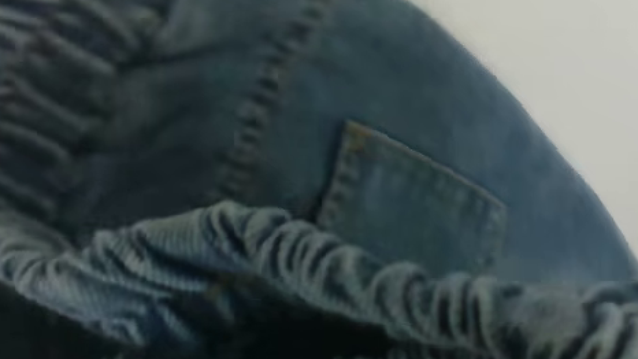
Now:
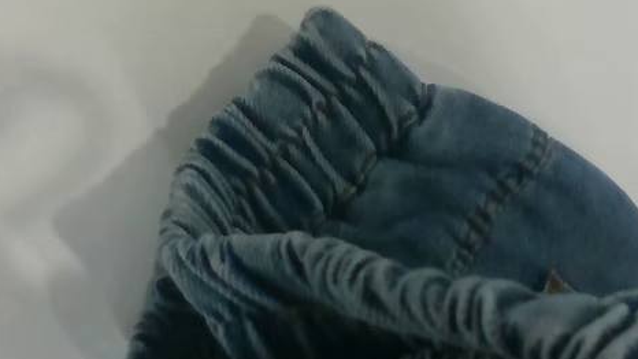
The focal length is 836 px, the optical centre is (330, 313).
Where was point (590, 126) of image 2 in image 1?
out of view
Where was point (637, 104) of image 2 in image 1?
out of view
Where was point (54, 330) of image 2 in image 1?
out of view
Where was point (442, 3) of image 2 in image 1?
out of view
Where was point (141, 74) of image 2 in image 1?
out of view
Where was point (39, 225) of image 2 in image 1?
out of view
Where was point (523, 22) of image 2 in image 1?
out of view
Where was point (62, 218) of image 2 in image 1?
out of view
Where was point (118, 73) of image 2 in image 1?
out of view
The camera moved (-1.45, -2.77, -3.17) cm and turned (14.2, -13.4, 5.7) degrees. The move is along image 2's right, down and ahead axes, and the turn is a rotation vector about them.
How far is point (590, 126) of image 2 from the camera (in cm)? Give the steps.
In image 1: out of view, so can't triangulate
Depth ≈ 30.4 cm
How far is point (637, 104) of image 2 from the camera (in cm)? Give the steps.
In image 1: out of view, so can't triangulate
Depth ≈ 31.5 cm
